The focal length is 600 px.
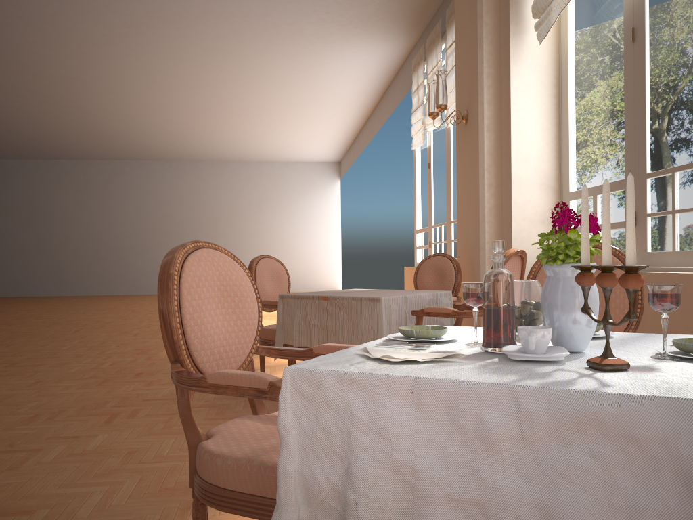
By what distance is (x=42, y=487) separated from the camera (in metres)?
2.35

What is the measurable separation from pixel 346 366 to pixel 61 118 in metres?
13.6

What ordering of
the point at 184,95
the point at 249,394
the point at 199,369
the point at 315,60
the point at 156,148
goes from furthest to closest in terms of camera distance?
1. the point at 156,148
2. the point at 184,95
3. the point at 315,60
4. the point at 199,369
5. the point at 249,394

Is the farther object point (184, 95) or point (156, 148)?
point (156, 148)

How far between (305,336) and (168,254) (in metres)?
2.04

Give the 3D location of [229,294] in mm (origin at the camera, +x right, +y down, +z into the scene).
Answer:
(-330, 76, 1688)

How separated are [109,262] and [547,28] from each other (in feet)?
53.5

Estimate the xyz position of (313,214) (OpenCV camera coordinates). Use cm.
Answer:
(-103, -163, 1851)

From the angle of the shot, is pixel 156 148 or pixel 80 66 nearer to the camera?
pixel 80 66

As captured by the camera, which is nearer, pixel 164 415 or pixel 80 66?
pixel 164 415

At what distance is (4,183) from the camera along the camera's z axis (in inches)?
687

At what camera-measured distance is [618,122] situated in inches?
135

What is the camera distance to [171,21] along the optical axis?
7.72 meters

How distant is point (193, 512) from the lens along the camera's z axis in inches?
59.1

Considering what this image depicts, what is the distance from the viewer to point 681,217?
2.90 meters

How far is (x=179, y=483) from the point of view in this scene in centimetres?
238

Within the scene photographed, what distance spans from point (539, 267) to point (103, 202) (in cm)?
1763

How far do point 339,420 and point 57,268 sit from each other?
18640 mm

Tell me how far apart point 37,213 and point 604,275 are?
62.7 ft

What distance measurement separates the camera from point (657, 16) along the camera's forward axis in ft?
10.1

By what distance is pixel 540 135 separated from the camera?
409 centimetres

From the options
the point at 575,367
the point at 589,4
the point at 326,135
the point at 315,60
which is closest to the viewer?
the point at 575,367

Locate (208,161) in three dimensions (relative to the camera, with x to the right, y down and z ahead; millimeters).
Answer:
(-4157, -3193, 18116)
